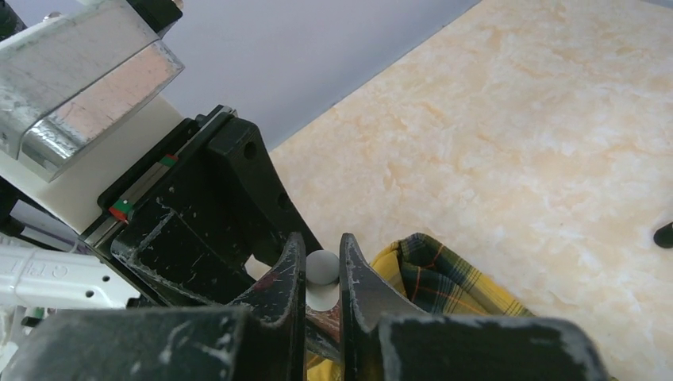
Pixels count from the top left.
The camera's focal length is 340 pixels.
Judging by eye, point (399, 105) is 571 mm from the camera.
In this photo, of point (338, 57) and point (554, 179), the more distant one is point (338, 57).
Between point (556, 98) and point (381, 84), the nearer to the camera turns out to be point (556, 98).
